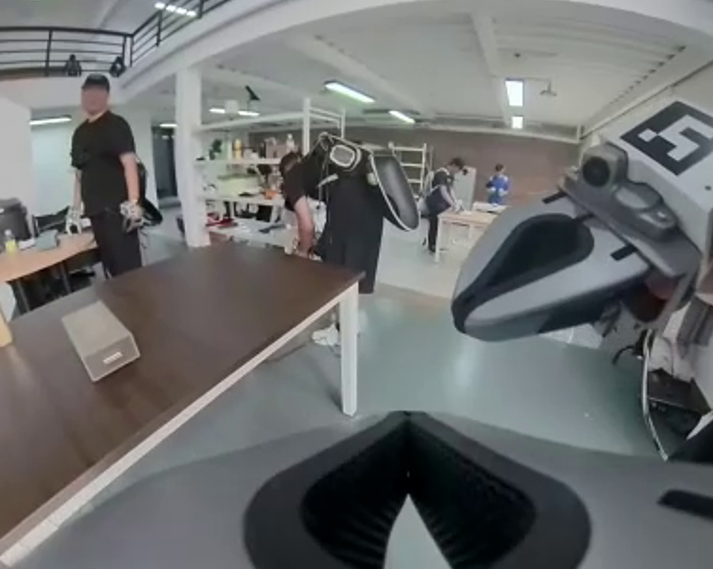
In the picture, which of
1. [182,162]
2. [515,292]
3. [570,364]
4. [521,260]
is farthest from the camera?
[182,162]

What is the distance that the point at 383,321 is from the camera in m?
2.30

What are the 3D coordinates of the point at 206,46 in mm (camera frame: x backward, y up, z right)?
(-2530, 2667, -1823)

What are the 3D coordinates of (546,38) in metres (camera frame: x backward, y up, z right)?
(-1.812, 2.407, 1.755)

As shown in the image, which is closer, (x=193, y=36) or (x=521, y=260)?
(x=521, y=260)

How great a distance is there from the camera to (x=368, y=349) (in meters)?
1.96

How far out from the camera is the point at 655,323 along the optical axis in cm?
11.7

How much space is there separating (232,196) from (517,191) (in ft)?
15.64

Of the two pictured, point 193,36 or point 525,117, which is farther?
point 525,117

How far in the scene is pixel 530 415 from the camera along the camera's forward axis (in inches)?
52.13

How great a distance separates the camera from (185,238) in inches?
149.79

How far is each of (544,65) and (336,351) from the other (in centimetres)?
384.2

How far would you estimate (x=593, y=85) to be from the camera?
2470 mm

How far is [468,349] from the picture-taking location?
191.7 cm

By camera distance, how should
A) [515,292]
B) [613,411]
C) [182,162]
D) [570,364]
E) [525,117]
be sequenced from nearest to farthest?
1. [515,292]
2. [613,411]
3. [570,364]
4. [182,162]
5. [525,117]

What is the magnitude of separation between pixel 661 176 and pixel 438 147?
19.217 feet

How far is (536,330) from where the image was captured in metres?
0.13

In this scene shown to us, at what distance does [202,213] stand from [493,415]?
3.97 m

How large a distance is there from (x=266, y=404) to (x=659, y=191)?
1625 millimetres

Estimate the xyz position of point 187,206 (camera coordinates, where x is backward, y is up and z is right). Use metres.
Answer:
(-3.503, 0.999, -2.253)

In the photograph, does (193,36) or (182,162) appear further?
(182,162)

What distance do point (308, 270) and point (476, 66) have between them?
3.81m

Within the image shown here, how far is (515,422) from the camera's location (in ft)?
4.24
